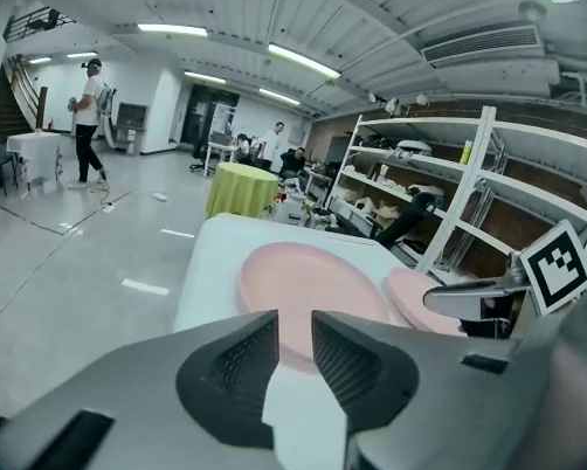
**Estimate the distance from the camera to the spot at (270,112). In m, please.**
Roughly 5.06m.

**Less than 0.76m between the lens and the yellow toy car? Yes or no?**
I can't answer that: there isn't a yellow toy car in the photo.

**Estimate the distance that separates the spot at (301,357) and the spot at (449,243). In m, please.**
Roughly 2.22m.

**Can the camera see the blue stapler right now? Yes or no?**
No.

